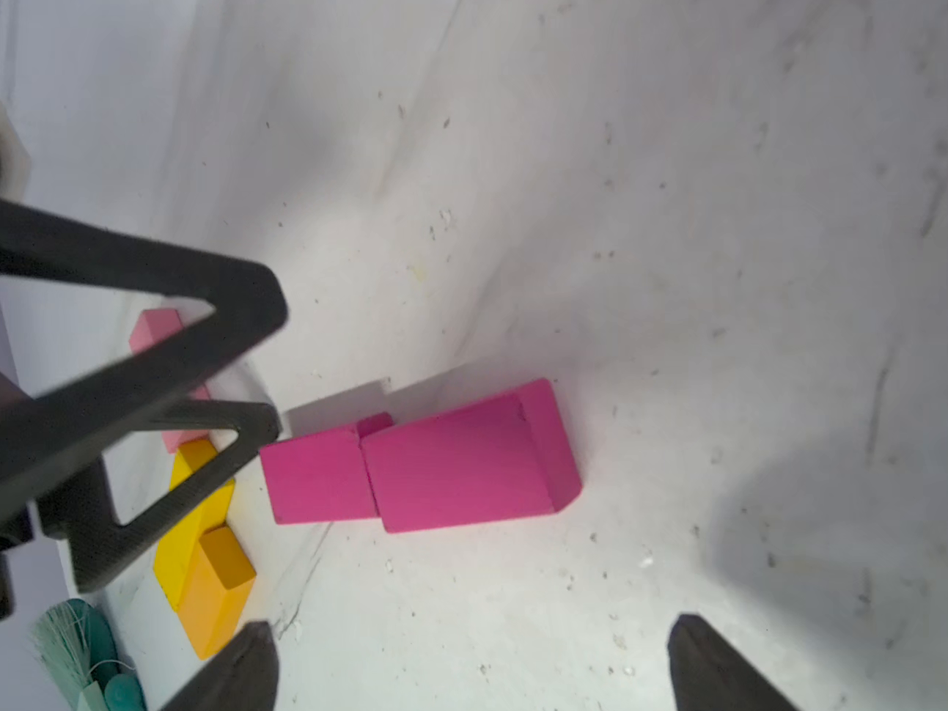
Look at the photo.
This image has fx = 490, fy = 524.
Camera-wise, the yellow block at <221, 580> or the magenta block at <479, 463>, which is closer? magenta block
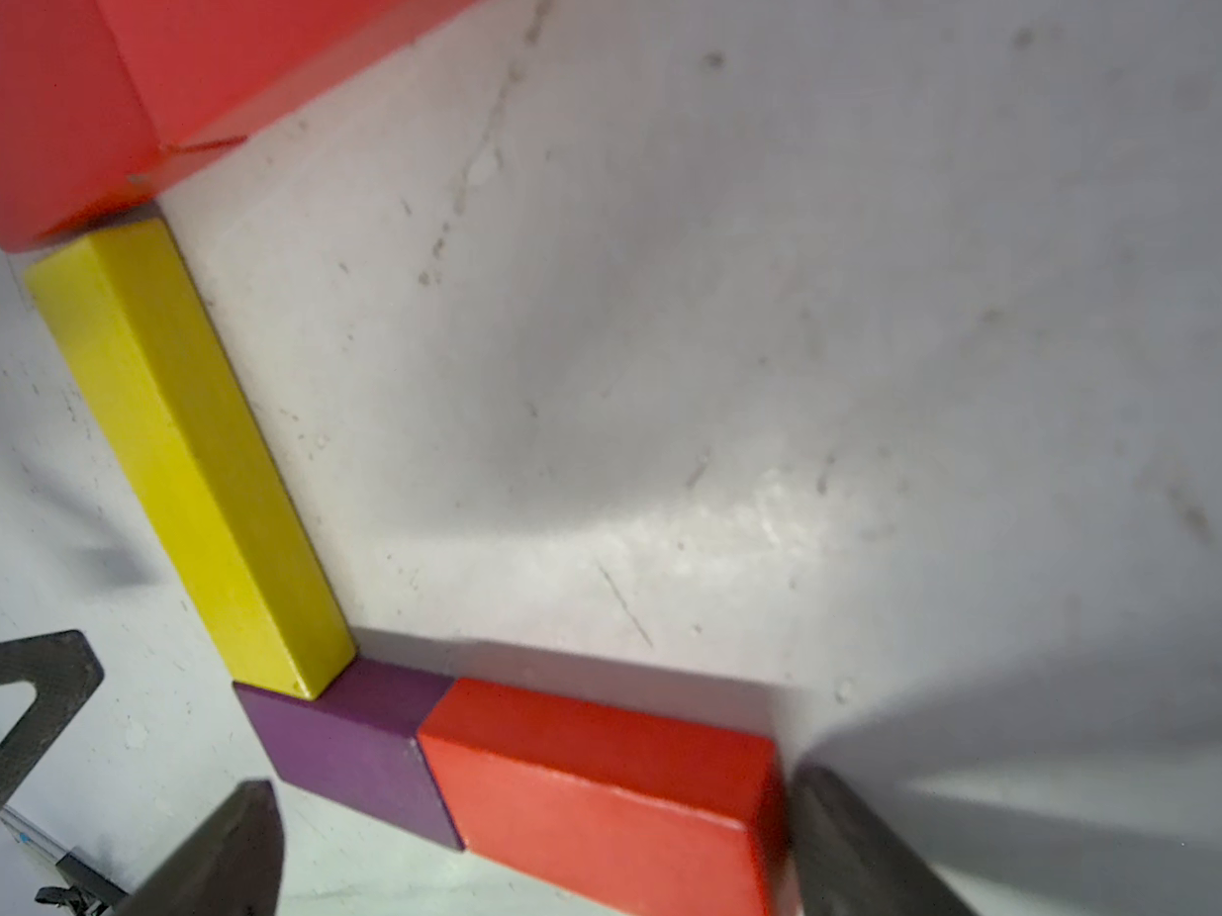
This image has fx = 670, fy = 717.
Camera-wise, the yellow block at <118, 301> or the magenta block at <341, 741>, which is closer? yellow block
